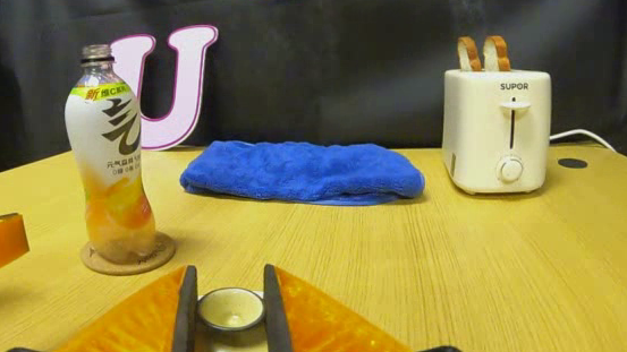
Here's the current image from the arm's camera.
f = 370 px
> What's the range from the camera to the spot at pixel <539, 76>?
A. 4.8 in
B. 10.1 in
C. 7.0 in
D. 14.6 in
D. 14.6 in
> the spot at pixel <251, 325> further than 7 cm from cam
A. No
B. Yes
B. Yes
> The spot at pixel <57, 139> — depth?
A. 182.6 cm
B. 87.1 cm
B. 87.1 cm
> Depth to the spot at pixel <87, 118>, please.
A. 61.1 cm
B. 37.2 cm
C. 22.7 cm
C. 22.7 cm
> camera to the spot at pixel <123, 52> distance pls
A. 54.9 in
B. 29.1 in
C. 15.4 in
B. 29.1 in
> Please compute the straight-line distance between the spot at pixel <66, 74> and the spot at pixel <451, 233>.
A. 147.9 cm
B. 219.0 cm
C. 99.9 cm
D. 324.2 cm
C. 99.9 cm
